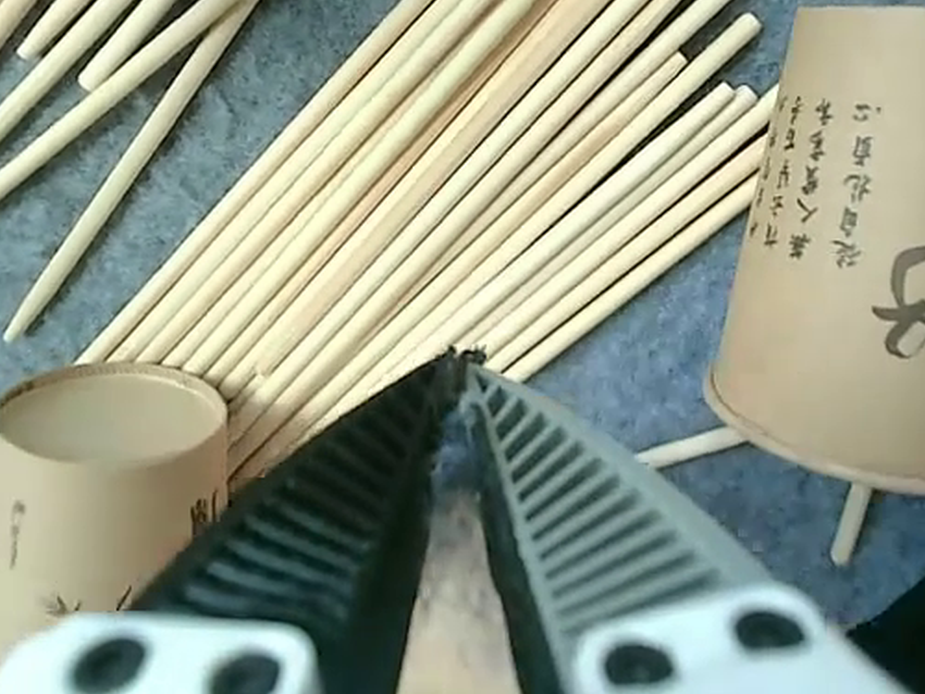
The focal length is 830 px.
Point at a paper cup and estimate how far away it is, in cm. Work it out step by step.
Location: (890, 358)
Edges: (880, 486), (914, 8)
Apparent span = √((914 − 880)² + (486 − 8)²) = 479 px
True span ≈ 8.7 cm
Distance = focal length × true span ÷ apparent span = 830 × 8.7 ÷ 479 = 15.1 cm
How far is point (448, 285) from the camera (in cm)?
22.2
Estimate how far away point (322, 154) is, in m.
0.211
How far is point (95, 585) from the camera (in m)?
0.189
